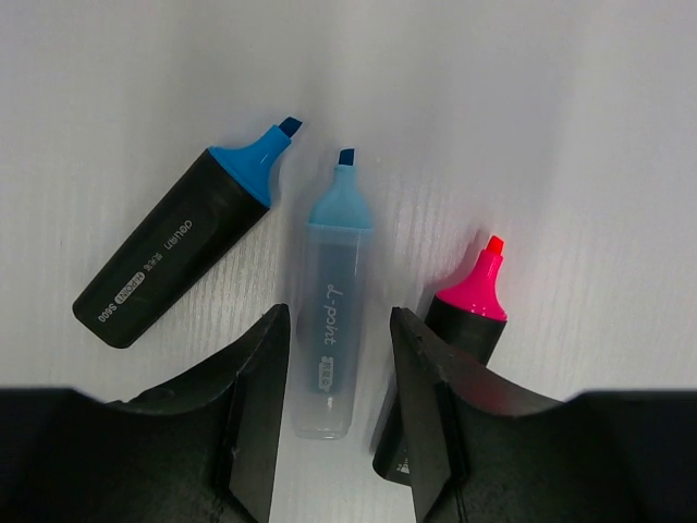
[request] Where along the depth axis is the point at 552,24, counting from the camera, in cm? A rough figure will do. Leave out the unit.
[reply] 14
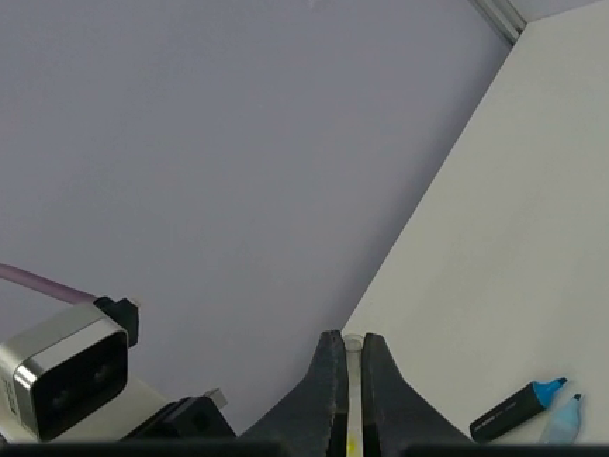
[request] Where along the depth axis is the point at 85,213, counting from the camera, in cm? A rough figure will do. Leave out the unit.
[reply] 66
